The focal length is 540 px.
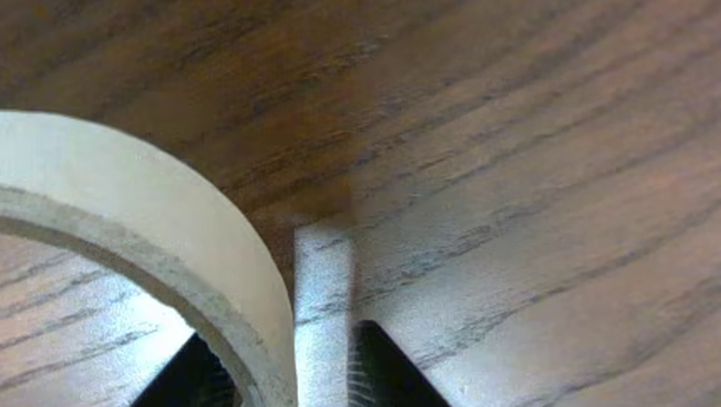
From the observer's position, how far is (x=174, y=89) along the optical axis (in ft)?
0.258

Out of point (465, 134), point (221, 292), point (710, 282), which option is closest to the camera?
point (221, 292)

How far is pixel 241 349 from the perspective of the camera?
0.071 meters

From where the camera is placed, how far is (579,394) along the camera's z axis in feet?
0.391

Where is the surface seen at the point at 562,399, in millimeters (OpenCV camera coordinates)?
(40, 40, 119)

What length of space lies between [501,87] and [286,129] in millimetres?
34

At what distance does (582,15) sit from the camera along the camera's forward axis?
8.4 cm

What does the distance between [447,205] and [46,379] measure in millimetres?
81

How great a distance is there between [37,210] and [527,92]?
0.236 ft

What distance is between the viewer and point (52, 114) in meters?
0.077

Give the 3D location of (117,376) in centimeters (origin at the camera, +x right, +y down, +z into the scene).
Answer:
(-4.6, 3.3, 10.0)

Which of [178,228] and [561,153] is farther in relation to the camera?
[561,153]

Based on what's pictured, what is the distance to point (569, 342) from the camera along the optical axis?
0.369 feet

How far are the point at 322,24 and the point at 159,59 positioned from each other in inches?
0.97

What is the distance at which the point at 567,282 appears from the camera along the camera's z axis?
106mm

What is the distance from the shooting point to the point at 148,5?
0.238 ft

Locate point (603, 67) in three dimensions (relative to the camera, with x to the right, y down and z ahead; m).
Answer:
(0.037, -0.021, 0.088)

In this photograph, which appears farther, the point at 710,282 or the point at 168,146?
the point at 710,282

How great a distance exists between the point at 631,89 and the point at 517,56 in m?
0.020

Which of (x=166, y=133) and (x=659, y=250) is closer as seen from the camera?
(x=166, y=133)

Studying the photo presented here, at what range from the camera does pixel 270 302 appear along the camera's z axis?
0.277ft

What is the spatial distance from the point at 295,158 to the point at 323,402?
5.3 cm

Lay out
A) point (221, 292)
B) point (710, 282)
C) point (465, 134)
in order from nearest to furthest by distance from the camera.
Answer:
point (221, 292) → point (465, 134) → point (710, 282)
